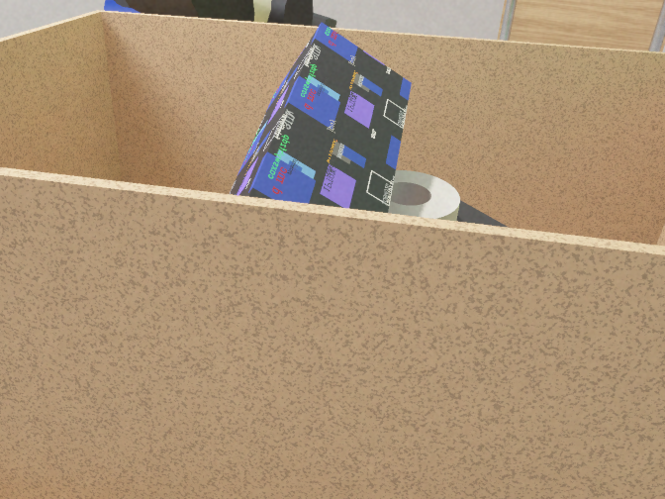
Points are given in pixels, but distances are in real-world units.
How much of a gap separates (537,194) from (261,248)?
0.454 meters

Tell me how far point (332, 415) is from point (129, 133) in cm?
48.7

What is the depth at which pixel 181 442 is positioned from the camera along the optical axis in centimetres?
30.2

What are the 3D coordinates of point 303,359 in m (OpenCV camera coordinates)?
(-0.013, 0.049, 0.263)

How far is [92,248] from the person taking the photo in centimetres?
25.1

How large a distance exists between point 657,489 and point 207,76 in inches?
20.51

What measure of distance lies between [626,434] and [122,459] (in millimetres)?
246

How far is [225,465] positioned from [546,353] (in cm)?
16.9

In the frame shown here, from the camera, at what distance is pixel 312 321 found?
0.252 metres

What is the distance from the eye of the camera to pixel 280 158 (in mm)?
296

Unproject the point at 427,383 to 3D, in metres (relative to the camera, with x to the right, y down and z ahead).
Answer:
(0.041, 0.058, 0.258)

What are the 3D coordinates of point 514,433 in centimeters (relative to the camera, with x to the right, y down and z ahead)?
(7.9, 8.0, 26.4)

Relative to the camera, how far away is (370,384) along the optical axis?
264mm

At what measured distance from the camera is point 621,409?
0.818 ft

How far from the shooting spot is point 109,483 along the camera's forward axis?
0.328 metres

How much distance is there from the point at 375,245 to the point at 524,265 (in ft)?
0.182

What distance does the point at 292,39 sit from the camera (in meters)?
0.580

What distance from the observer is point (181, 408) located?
0.290 meters
